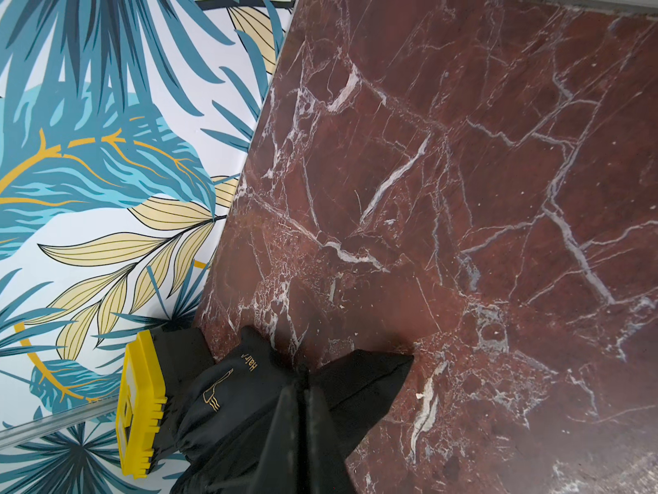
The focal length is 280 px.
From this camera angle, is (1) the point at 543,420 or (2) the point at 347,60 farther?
(2) the point at 347,60

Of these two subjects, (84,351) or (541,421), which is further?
(84,351)

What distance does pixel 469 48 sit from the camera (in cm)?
29.8

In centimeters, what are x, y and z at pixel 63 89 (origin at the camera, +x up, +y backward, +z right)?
(22.2, -37.5, -40.4)

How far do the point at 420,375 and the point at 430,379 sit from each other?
0.011 meters

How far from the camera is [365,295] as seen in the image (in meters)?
0.387

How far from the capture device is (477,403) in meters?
0.300

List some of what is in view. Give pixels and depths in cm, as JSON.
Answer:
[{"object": "yellow toolbox", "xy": [140, 401], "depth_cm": 56.8}]

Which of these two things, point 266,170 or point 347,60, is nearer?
point 347,60

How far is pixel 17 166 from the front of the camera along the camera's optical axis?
390 millimetres

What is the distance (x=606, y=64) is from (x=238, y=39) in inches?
19.65

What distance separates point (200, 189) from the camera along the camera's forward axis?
1.975ft

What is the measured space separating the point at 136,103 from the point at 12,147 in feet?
0.627

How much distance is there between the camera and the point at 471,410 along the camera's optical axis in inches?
11.98

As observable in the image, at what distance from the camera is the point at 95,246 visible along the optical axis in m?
0.532

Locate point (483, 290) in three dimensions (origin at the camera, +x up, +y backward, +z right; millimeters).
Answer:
(-40, -295, 151)

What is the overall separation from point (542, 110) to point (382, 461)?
40.4 centimetres

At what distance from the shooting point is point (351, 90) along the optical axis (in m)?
0.396
